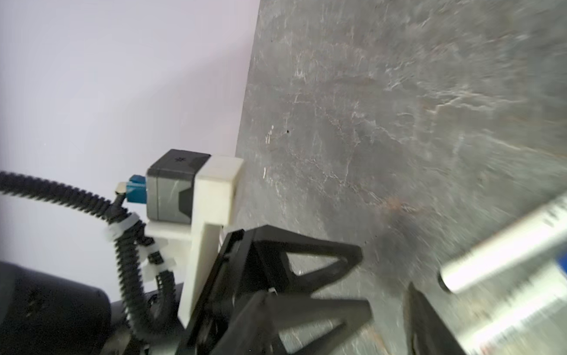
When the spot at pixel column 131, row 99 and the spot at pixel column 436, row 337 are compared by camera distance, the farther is the spot at pixel column 131, row 99.
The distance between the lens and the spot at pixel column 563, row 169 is 0.116 m.
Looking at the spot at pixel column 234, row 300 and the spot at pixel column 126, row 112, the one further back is the spot at pixel column 126, row 112.
